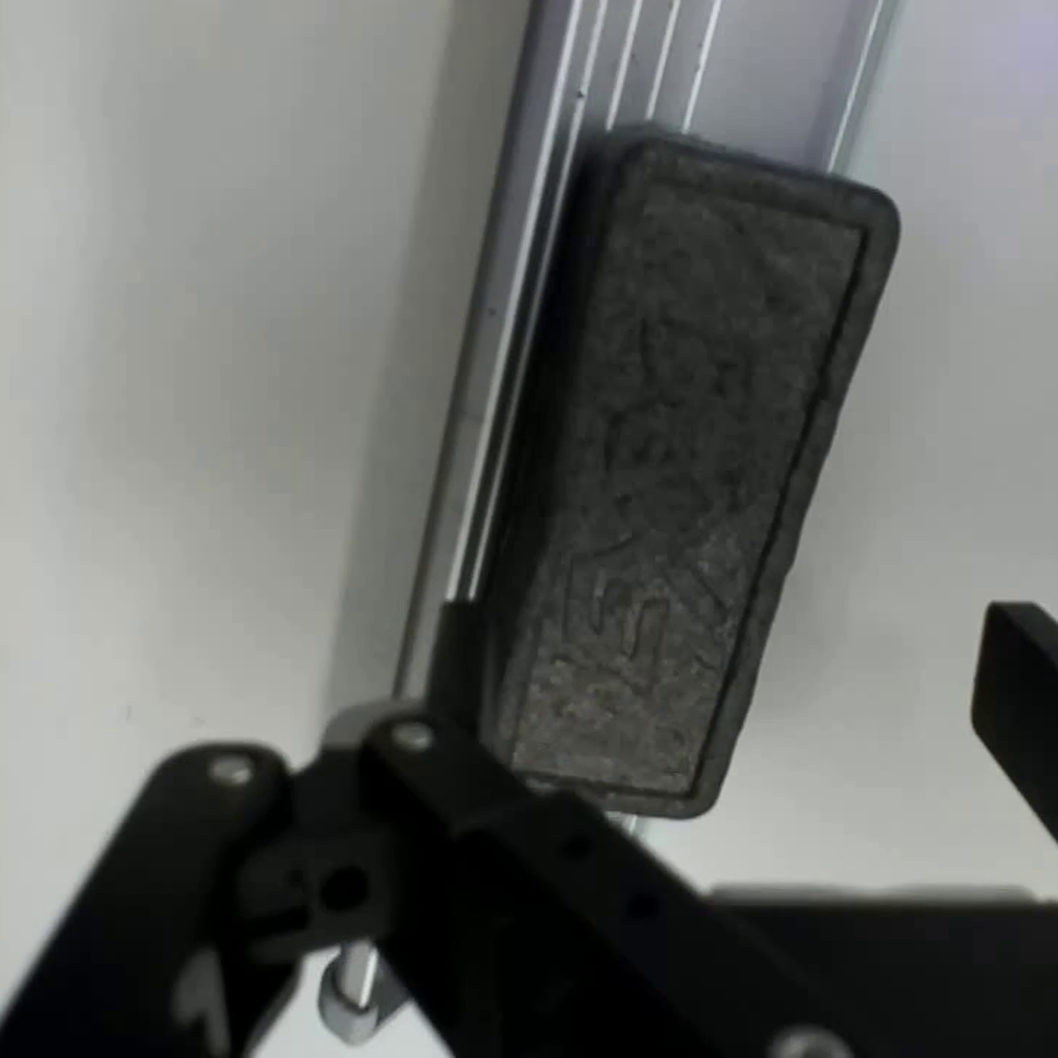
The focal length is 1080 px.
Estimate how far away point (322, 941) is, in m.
0.117
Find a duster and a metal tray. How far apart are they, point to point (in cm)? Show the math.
Duster: at (704, 470), depth ≈ 19.2 cm
Metal tray: at (667, 65), depth ≈ 20.4 cm
Gap in the image plane ≈ 7.8 cm
Depth gap = 20.4 - 19.2 = 1.2 cm
Distance = √(gap in the image plane² + depth gap²) = √(7.8² + 1.2²) = 7.9 cm
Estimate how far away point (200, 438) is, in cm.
32.9
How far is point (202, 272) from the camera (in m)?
0.316
